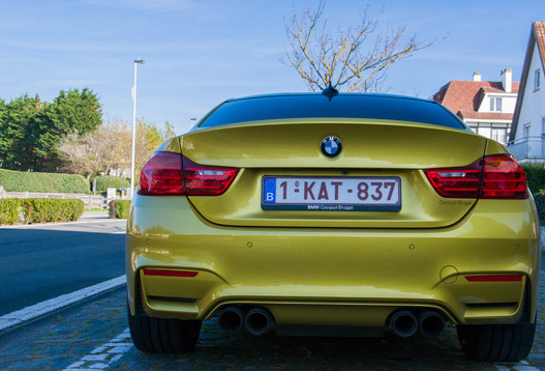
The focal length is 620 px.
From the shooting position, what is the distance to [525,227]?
2968 mm

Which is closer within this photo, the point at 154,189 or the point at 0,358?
the point at 154,189

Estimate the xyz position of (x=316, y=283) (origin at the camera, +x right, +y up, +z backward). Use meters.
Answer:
(0.21, -0.45, -2.89)

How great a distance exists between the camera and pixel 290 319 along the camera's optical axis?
2.95 m

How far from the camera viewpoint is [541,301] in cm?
637

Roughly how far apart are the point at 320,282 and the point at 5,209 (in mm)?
20250

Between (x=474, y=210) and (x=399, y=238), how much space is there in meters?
0.40

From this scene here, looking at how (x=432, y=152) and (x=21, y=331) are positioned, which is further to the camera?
(x=21, y=331)

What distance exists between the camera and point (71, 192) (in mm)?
59490

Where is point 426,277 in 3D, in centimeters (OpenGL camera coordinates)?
(71, -42, -286)

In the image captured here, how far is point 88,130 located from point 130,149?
37.4ft

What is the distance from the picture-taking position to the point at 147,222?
3.07m

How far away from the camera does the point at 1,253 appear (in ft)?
36.2

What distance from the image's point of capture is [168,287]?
9.89 feet

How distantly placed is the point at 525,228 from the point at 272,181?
1.24m

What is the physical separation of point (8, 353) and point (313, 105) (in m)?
2.46

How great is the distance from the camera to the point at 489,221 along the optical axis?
9.58 ft

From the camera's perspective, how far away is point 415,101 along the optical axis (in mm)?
4144

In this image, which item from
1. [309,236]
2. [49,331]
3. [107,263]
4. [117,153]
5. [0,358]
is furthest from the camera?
[117,153]

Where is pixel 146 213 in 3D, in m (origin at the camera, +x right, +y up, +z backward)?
(-0.63, -0.14, -3.10)

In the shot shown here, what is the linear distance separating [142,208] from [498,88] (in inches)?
2477

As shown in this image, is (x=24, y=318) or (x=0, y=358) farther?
(x=24, y=318)

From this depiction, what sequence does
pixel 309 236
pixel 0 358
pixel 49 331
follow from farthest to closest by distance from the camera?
pixel 49 331
pixel 0 358
pixel 309 236
